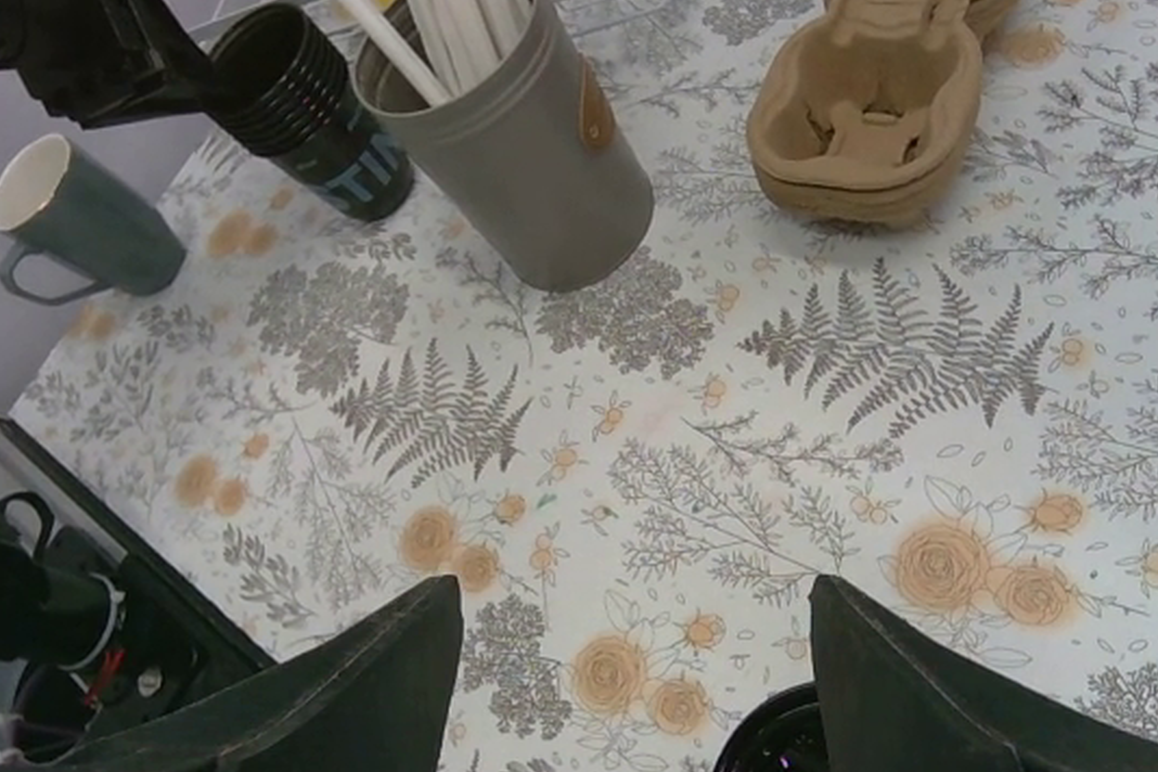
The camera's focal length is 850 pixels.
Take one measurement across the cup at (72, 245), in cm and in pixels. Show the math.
Physical size ≈ 11.9 cm
Endpoints: (31, 300), (121, 182)
Size in the image = √((121 - 31)² + (300 - 182)²) = 148 px
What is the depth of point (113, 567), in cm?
60.4
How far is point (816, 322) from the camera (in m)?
0.461
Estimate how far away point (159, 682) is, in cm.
54.4
